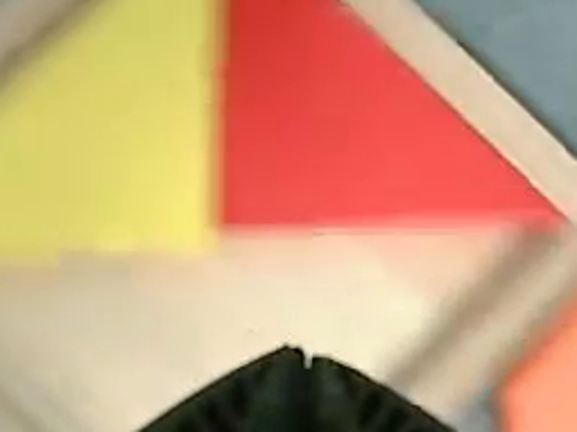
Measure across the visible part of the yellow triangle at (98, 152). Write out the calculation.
True span ≈ 4.8 cm
Edge pixels: (18, 70), (194, 250)
Apparent span = √((194 - 18)² + (250 - 70)²) = 252 px
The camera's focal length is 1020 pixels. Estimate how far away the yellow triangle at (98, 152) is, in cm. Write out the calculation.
Depth = focal length × true span / apparent span = 1020 × 4.8 / 252 = 19.4 cm
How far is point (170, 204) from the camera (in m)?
0.19
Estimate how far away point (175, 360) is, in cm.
20.0
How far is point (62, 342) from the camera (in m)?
0.20
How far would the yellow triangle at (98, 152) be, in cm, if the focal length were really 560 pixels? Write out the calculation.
Depth = focal length × true span / apparent span = 560 × 4.8 / 252 = 10.7 cm
